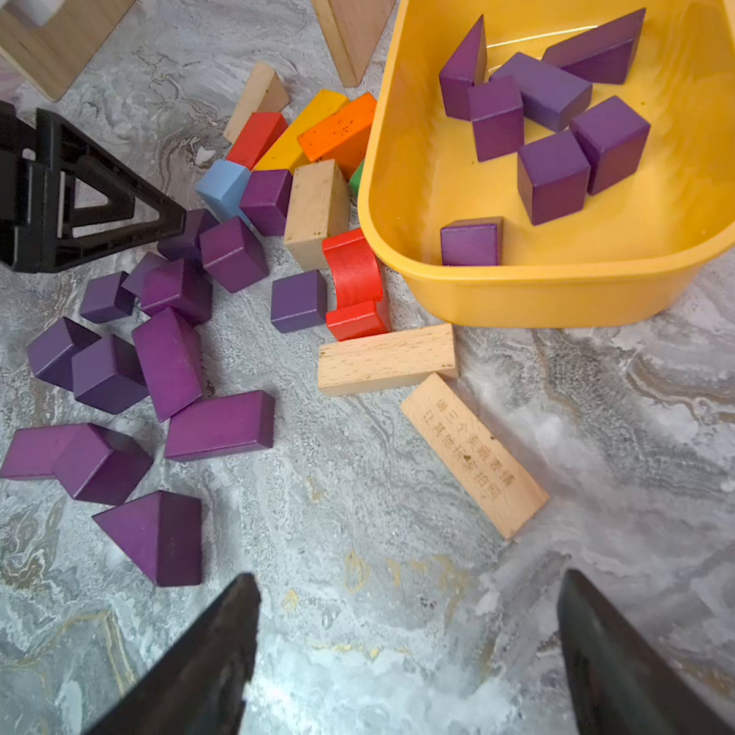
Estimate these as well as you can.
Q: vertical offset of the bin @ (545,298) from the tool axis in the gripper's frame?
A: 1.3 inches up
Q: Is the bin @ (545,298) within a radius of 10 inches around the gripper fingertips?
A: Yes
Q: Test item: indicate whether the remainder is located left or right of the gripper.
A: Left
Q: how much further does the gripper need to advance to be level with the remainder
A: 6.1 inches
